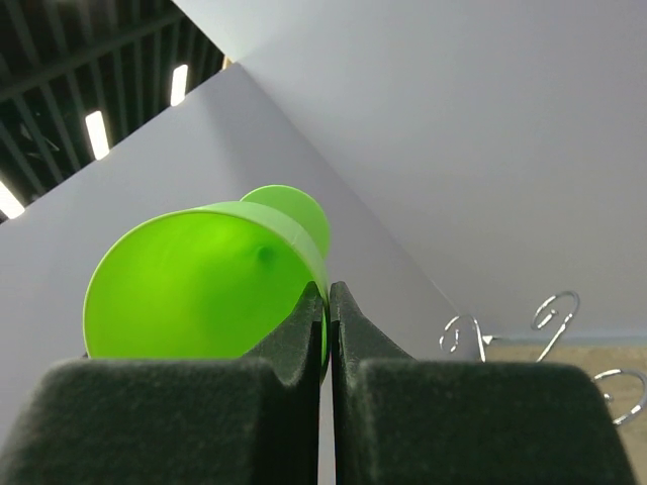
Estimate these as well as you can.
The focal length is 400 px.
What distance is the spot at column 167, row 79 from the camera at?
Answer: about 2.675 meters
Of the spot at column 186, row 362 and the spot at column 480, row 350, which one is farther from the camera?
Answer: the spot at column 480, row 350
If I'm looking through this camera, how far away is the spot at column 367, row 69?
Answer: about 0.703 meters
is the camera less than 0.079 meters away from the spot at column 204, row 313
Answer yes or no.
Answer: no
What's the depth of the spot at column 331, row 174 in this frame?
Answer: about 0.972 meters
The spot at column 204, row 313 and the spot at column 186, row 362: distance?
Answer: about 0.149 meters
